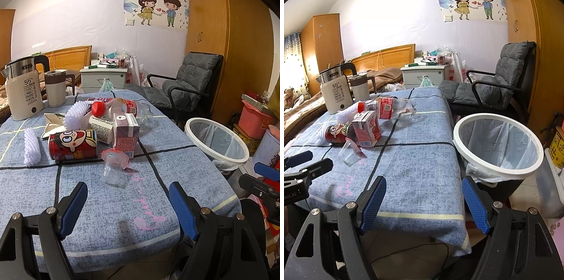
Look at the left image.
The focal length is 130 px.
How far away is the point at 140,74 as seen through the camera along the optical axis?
1.257m

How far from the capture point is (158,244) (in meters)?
0.128

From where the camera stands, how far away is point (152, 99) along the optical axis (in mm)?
761

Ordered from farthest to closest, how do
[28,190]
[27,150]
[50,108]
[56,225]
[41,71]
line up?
[41,71], [50,108], [27,150], [28,190], [56,225]

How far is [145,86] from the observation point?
1.294 m

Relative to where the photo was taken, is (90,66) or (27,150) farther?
(90,66)

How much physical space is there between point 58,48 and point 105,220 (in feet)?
6.057

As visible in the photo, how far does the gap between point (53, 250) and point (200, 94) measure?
0.836 meters

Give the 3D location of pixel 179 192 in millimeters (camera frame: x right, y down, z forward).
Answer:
(32, 41, 95)

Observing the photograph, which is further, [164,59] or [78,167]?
[164,59]

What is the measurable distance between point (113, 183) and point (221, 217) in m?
0.158

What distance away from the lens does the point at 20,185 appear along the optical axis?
14.3 cm

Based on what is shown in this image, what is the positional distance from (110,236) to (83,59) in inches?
61.03

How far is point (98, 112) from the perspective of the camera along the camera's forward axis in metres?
0.248

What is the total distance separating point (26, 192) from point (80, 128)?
154 mm

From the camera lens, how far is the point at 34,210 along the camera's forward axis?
12.0 cm

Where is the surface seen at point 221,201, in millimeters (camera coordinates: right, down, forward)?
(147, 103, 183)

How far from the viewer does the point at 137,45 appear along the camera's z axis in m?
1.205

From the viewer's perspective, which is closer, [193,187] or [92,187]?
[92,187]

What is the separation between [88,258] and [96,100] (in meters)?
0.366

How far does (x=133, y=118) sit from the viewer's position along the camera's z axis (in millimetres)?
223

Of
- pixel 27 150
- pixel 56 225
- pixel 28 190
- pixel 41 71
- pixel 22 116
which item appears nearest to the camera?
pixel 56 225

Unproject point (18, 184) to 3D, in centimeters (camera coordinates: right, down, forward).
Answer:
(-20.4, 7.3, 14.4)
